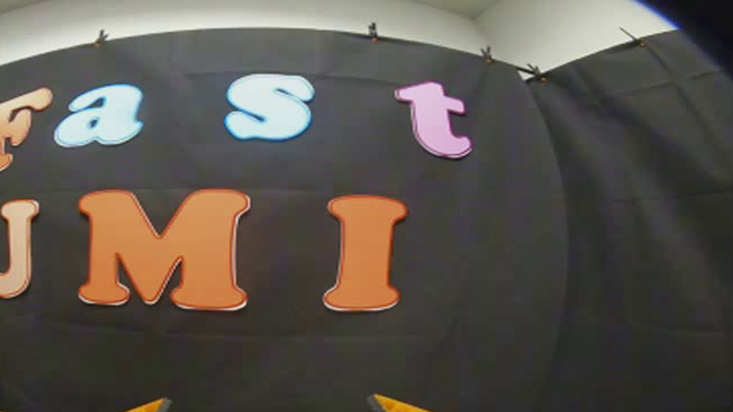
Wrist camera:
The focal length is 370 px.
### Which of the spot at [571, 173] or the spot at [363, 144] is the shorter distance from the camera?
The spot at [363, 144].

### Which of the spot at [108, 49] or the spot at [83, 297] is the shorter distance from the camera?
The spot at [83, 297].

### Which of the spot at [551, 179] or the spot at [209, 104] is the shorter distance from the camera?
The spot at [209, 104].

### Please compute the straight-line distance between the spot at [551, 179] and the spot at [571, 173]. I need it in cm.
8.1 centimetres.

